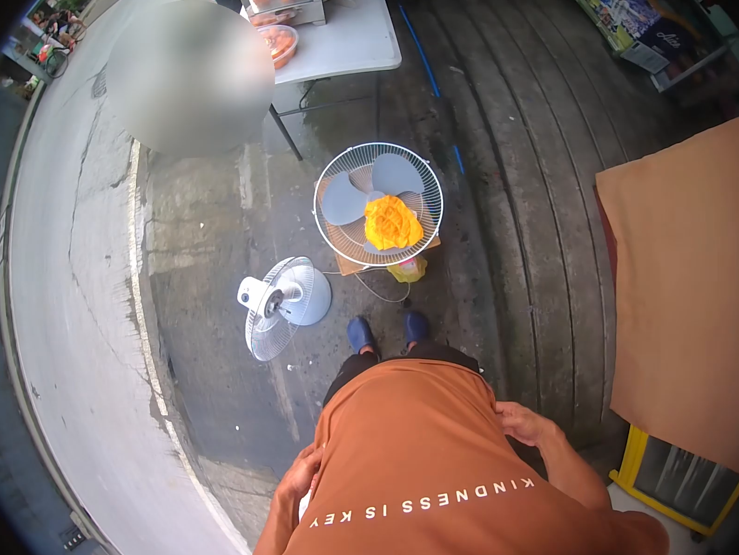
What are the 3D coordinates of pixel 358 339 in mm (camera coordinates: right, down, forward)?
(-54, 299, 1353)

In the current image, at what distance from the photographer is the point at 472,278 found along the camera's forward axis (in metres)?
1.377

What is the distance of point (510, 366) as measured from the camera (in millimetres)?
1337

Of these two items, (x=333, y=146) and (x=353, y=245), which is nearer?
(x=353, y=245)

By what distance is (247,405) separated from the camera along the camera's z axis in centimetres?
148.8

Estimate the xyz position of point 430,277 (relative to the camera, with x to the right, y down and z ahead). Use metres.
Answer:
(0.306, 0.000, 1.424)

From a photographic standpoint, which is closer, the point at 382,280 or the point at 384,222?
the point at 384,222

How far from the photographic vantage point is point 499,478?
0.676ft

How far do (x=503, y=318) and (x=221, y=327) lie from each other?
1.551m

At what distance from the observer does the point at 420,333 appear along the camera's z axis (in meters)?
1.386

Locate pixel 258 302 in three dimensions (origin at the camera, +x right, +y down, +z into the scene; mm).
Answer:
(-397, 89, 965)

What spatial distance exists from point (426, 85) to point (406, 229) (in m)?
1.070

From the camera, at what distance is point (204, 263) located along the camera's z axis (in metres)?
1.525

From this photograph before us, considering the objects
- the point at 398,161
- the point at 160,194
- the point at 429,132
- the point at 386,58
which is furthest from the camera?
the point at 160,194

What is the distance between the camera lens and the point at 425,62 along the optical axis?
4.450ft

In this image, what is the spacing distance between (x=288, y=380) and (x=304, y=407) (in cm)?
17.1

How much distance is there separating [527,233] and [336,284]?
101.4 cm

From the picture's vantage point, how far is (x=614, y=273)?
1136mm

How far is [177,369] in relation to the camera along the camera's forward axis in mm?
1558

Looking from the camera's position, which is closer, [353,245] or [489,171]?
[353,245]

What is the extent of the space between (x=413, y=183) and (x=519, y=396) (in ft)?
4.074

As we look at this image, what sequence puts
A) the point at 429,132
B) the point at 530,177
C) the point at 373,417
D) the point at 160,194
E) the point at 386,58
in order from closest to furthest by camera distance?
the point at 373,417, the point at 386,58, the point at 530,177, the point at 429,132, the point at 160,194

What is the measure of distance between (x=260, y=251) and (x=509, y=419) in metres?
1.362
